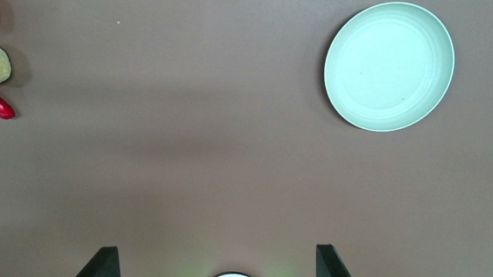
The real-world width of the green plate at (390, 59) is close to 23 cm.
The estimated depth of the green plate at (390, 59) from the camera is 59 cm.
